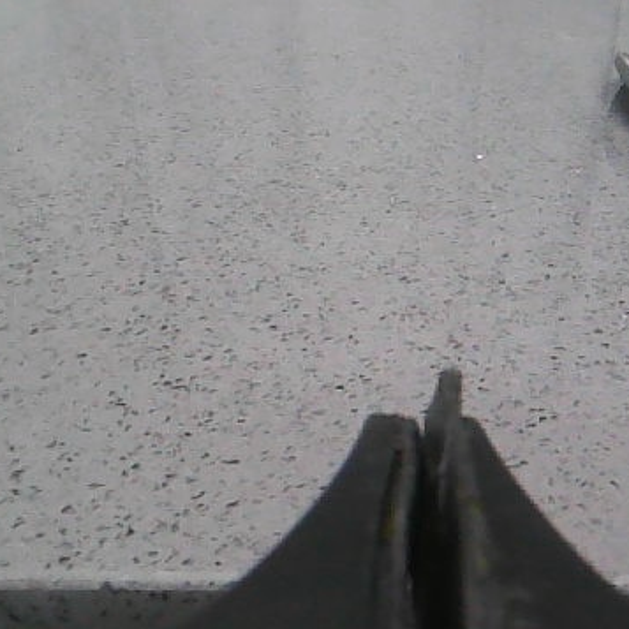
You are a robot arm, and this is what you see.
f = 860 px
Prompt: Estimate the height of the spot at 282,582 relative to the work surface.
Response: It's 8.5cm up.

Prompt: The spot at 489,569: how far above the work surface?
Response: Its height is 8.3cm.

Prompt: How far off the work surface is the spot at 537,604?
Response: Its height is 8.6cm.

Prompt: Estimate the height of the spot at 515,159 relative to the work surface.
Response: It's 0.0cm up.

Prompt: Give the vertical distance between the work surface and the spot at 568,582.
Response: It's 8.4cm up.

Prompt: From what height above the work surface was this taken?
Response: It's 14.5cm up.

